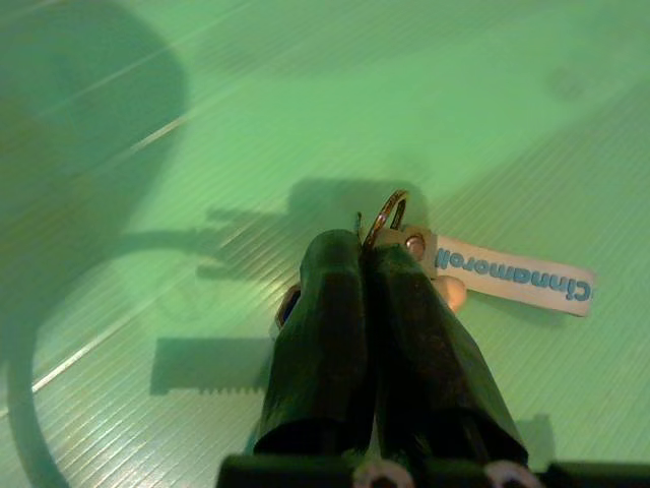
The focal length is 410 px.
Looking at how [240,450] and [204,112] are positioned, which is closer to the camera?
[240,450]

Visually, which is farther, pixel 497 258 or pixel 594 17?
pixel 594 17

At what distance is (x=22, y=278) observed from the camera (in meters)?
0.110

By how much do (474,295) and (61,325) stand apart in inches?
4.52

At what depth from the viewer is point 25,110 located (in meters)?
0.129

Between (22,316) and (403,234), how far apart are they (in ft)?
0.344

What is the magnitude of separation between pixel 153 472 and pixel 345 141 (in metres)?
0.107

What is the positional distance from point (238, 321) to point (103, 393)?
37 millimetres

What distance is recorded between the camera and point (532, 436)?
11.0 cm

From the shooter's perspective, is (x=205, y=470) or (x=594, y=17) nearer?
(x=205, y=470)

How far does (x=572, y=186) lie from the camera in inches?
5.70

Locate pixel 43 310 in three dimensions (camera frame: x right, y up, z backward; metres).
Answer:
(-0.074, -0.019, -0.108)

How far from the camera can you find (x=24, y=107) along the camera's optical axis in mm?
129

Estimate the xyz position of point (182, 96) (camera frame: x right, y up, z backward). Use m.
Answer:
(-0.048, 0.047, -0.137)

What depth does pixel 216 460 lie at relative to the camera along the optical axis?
3.85 inches

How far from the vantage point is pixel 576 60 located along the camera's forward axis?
0.169 meters

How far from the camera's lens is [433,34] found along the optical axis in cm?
16.3
